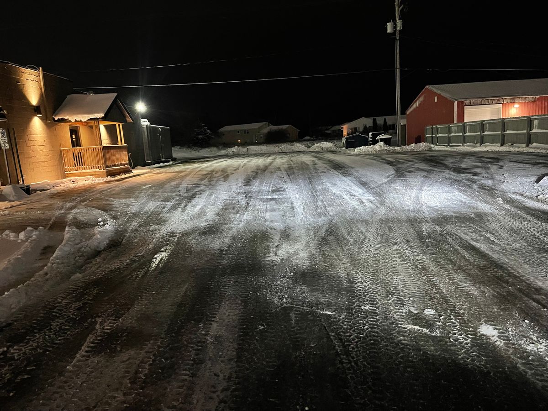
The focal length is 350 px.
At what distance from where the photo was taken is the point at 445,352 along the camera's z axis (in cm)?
253

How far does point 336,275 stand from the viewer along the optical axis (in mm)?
4004

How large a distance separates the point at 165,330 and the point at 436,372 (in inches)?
83.9

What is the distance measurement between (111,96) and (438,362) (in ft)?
67.7

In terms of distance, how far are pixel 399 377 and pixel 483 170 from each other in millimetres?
10617

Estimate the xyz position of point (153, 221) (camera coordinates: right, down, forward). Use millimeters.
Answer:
(-2463, 321, 7094)

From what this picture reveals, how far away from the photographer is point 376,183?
9.95 metres

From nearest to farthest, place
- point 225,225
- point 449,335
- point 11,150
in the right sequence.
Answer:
point 449,335 < point 225,225 < point 11,150

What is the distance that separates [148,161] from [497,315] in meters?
25.9

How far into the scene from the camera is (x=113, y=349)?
2.75 m

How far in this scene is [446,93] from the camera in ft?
93.9

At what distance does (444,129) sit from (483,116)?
27.9 feet

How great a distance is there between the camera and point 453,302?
3.24 m

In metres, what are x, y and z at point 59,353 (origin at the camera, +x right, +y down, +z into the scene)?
(-1.68, 1.16, 2.73)

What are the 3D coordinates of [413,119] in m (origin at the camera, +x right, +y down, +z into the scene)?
(14.20, -8.76, 35.41)

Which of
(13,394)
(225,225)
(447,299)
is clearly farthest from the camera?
(225,225)

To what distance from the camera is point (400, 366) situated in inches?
94.4

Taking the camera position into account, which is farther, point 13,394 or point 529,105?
point 529,105

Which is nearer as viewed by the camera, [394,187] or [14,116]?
[394,187]

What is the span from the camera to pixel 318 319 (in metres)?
3.05

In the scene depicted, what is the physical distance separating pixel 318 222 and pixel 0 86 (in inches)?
603

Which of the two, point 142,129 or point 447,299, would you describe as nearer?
point 447,299

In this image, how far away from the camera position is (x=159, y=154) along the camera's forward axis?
2830cm
